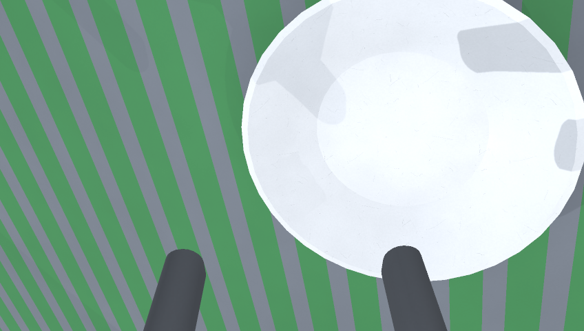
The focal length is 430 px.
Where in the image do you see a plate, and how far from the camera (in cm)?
(414,132), 19.8 cm

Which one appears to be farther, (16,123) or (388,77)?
(16,123)

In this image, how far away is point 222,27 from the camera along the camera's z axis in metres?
0.206

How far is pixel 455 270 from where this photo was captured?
0.203m

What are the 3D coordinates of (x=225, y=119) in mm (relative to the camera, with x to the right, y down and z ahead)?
(-36, -25, 230)

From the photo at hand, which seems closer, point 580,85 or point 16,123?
point 580,85

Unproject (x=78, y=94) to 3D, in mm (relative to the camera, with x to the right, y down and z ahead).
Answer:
(-125, -42, 251)

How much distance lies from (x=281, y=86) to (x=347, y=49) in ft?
0.109

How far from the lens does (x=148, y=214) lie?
0.282 m

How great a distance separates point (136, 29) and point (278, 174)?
10.4cm

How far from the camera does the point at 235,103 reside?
224mm

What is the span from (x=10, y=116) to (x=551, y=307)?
0.340 meters

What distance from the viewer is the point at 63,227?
0.315 metres

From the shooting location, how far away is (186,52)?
0.715ft

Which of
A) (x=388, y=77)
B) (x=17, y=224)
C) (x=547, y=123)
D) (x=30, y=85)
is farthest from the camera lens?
(x=17, y=224)

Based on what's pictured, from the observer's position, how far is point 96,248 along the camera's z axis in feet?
1.036

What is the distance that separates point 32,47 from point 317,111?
6.69 inches

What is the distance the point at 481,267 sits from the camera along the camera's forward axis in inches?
7.78
